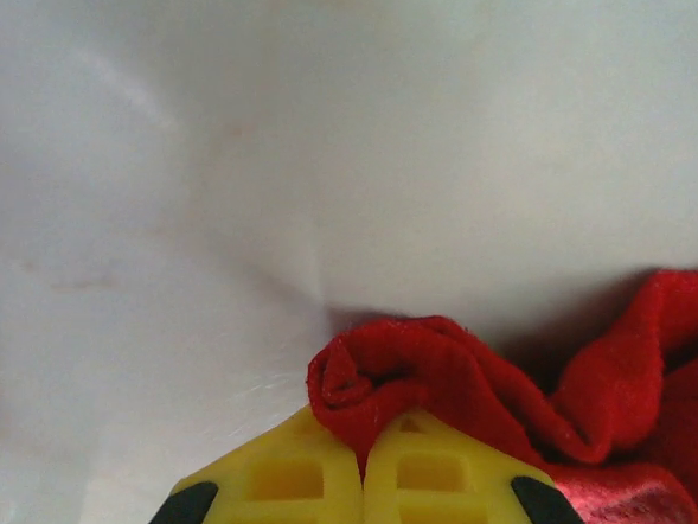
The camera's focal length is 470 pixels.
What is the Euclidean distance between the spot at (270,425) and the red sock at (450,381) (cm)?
4.5 centimeters
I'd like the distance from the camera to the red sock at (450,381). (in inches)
3.2 inches
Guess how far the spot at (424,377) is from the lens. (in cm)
8.2 centimeters
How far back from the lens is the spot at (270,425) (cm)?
10.4 centimeters
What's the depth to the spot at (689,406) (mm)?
85 millimeters
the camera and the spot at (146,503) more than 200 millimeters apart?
No
